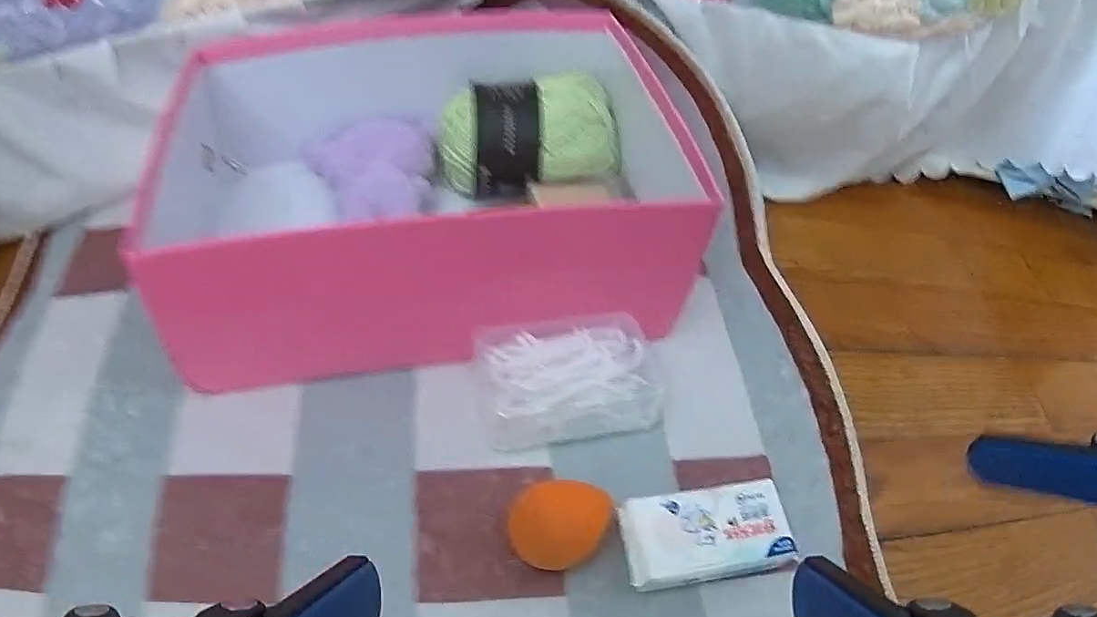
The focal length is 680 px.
Question: Does the orange sponge stretch wider than 8 centimeters?
(A) No
(B) Yes
Answer: (A) No

Question: Which is the closer of the two, the pink box or the green yarn ball?
(A) the green yarn ball
(B) the pink box
Answer: (B) the pink box

Question: Checking: how far is the rug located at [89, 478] from my camera right now?
(A) 29.3 centimeters
(B) 59.0 centimeters
Answer: (A) 29.3 centimeters

